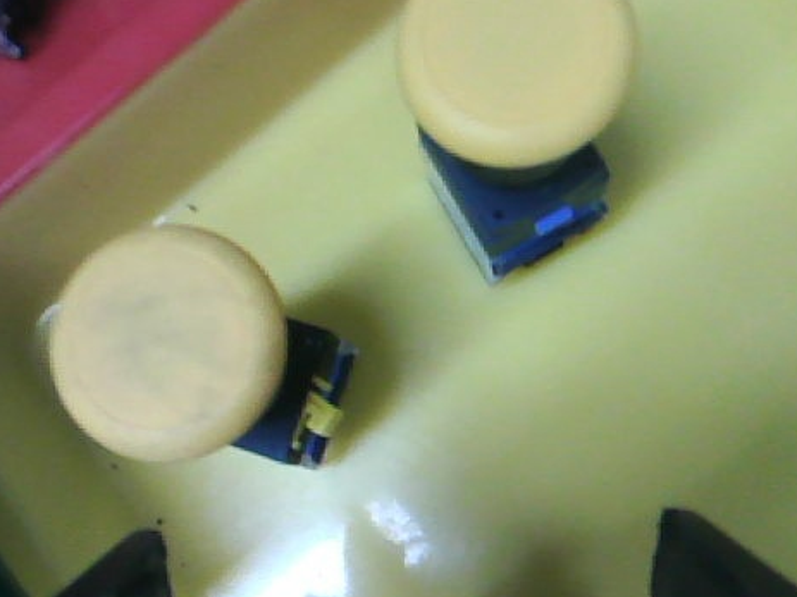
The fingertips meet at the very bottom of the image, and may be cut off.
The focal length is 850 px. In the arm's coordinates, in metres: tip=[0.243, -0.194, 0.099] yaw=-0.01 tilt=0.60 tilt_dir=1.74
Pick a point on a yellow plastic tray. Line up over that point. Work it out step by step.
Yellow plastic tray: at (741, 353)
Going straight down, the gripper lands at: (467, 575)
Offset right in the picture ≈ 0.066 m
Offset up in the picture ≈ 0.049 m
Picture right, in the arm's axes = (cos(yaw), sin(yaw)) = (cos(-0.01), sin(-0.01)) = (1.000, -0.010)
Picture up, in the arm's axes = (-sin(yaw), cos(yaw)) = (0.010, 1.000)
Move = offset right * picture right + offset up * picture up = 0.066 * (1.000, -0.010) + 0.049 * (0.010, 1.000) = (0.066, 0.048) m
Target = tip + move = (0.243, -0.194) + (0.066, 0.048) = (0.309, -0.146) m
Distance to move = sqrt(0.066^2 + 0.048^2) = 0.082 m
Already lined up (within 0.02 m)? 0.082 >= 0.02, so no
